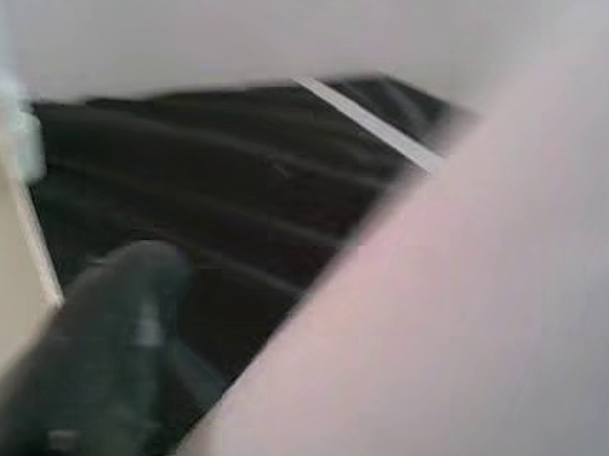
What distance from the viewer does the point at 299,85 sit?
56.1 centimetres

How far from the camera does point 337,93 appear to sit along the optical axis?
0.565 metres

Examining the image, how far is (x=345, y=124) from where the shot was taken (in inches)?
20.74

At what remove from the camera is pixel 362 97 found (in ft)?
1.851

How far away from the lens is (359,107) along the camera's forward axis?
55.1cm

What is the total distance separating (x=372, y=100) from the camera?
563 millimetres
